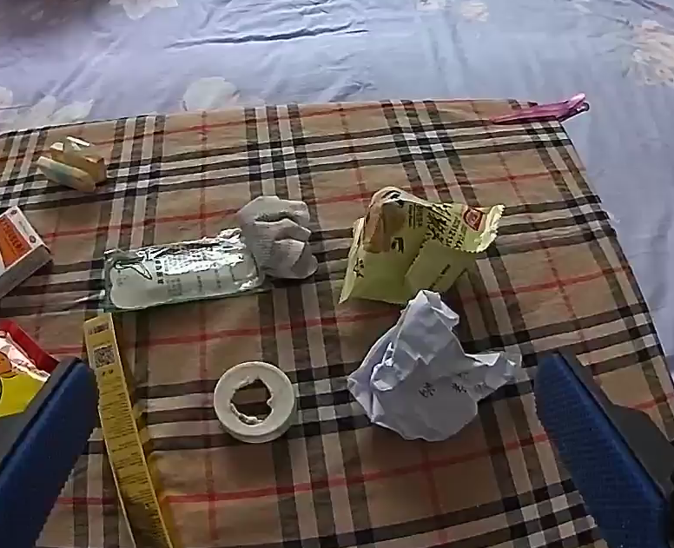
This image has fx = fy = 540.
Operator: Depth check: which is nearer the camera, the spot at pixel column 220, row 386 or the spot at pixel column 656, row 190? Return JSON.
Robot: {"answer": "spot at pixel column 220, row 386"}
Operator: Give an estimate of the distance between the spot at pixel column 656, row 190 and the spot at pixel column 510, row 73. Give it in cm. Return JSON.
Robot: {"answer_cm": 30.0}
Operator: What distance separates the spot at pixel column 360, row 95 from the spot at pixel column 612, row 84? Give it in cm. Return JSON.
Robot: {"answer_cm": 44.4}
